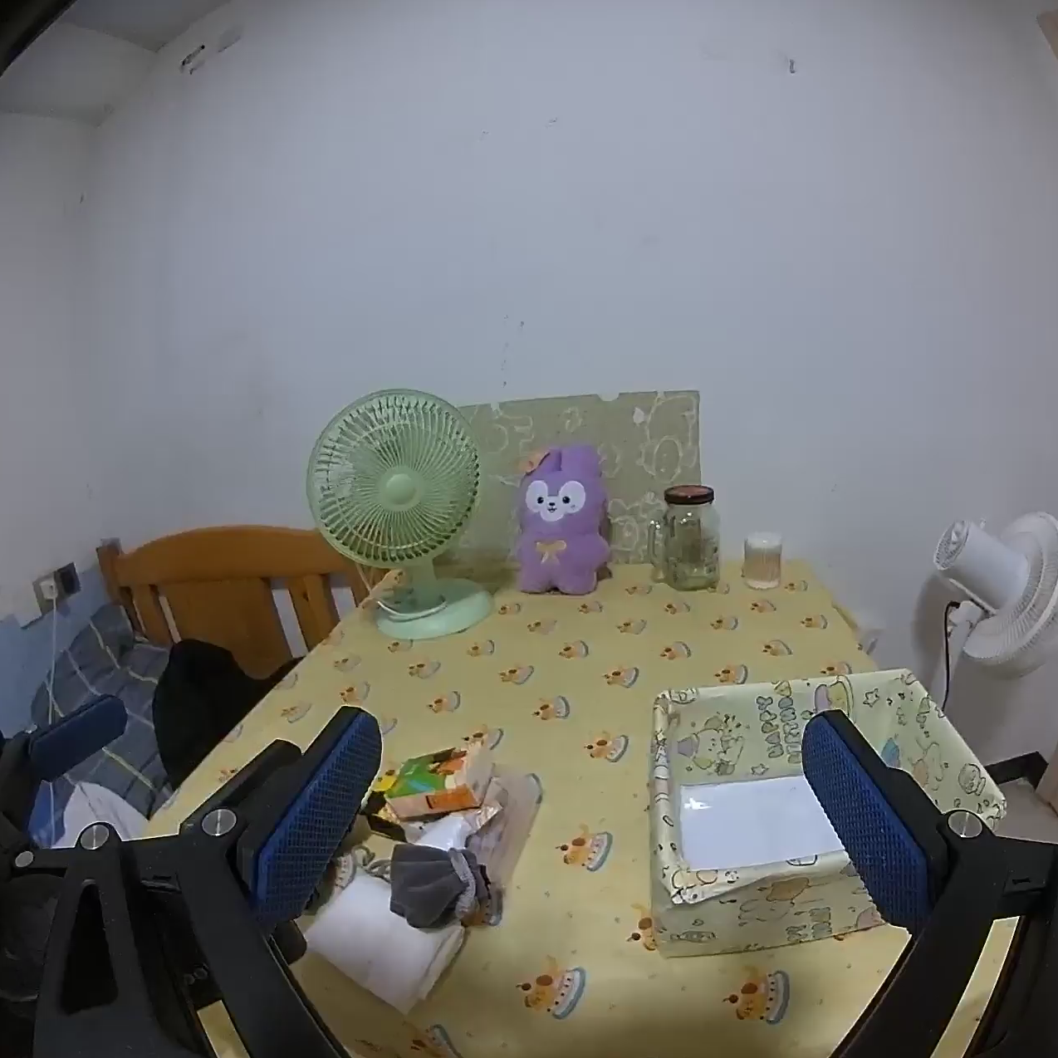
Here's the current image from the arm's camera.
Checking: how far is the yellow patterned box at [720, 740] from the white floor fan at [1020, 582]?
Options: 15.8 cm | 32.0 cm | 64.8 cm | 131.4 cm
64.8 cm

How long is the purple plush at [563, 496], measured along its longest visible side?
Options: 22.2 cm | 59.2 cm | 36.3 cm
22.2 cm

How wide must the gripper open to fit around the purple plush at [563, 496]?
Options: 12.4 cm | 42.8 cm | 79.6 cm | 23.0 cm
12.4 cm

Hey, which is nearer the camera, the yellow patterned box at [720, 740] or the white floor fan at [1020, 582]?
Options: the yellow patterned box | the white floor fan
the yellow patterned box

